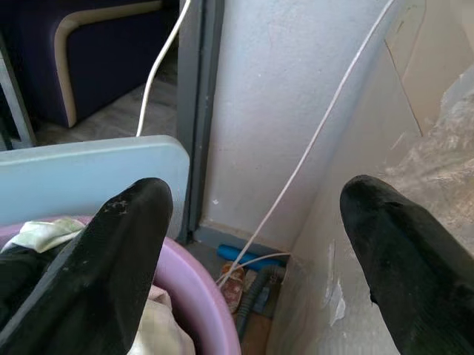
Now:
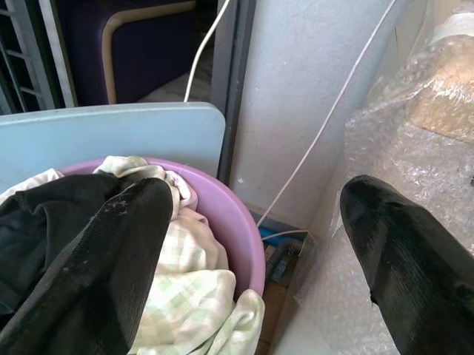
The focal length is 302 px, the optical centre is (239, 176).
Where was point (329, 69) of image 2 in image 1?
[310, 82]
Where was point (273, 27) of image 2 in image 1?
[245, 35]
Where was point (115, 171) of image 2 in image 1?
[37, 245]
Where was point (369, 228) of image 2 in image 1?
on the gripper
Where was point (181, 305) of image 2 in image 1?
out of view
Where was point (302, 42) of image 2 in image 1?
[279, 52]
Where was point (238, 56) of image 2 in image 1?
[207, 68]
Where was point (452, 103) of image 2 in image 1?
out of view
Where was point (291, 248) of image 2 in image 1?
[273, 276]
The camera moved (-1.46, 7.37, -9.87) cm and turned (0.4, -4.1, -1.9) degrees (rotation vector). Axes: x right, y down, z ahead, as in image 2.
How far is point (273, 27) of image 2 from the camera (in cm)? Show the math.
Same point in image 1: (245, 35)
Lens distortion: small
Corrected for the turn = (245, 35) rotated by (-0.4, 4.1, 1.9) degrees = (271, 38)
Parallax in y = 38 - 27 = 11 px
Pixels from centre = 38 - 176 = -138 px
Depth = (focal length * move down - pixels from centre * move ahead) / parallax = (302 * 7.37 - (-138) * (-9.87)) / 11 = (2225.74 - 1362.06) / 11 = 863.68 / 11 = 78.5 cm
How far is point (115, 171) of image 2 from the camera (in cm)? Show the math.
Same point in image 1: (37, 245)
Lens distortion: small
Corrected for the turn = (37, 245) rotated by (-0.4, 4.1, 1.9) degrees = (65, 238)
Parallax in y = 238 - 171 = 67 px
Pixels from centre = 238 - 176 = 62 px
Depth = (focal length * move down - pixels from centre * move ahead) / parallax = (302 * 7.37 - 62 * (-9.87)) / 67 = (2225.74 - (-611.94)) / 67 = 2837.68 / 67 = 42.4 cm
